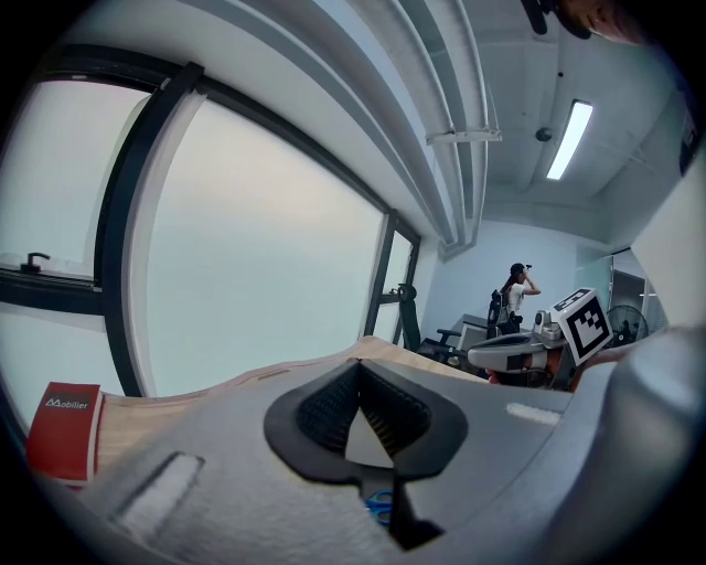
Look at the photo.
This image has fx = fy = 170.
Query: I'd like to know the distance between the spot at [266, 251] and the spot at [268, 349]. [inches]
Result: About 22.0 in
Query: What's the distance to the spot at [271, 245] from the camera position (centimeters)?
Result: About 77.9 cm
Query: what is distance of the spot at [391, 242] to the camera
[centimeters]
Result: About 155.2 cm
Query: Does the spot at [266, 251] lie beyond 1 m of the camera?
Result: No
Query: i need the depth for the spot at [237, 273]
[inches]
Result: About 26.4 in
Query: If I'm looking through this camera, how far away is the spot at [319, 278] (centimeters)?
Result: About 107.5 cm
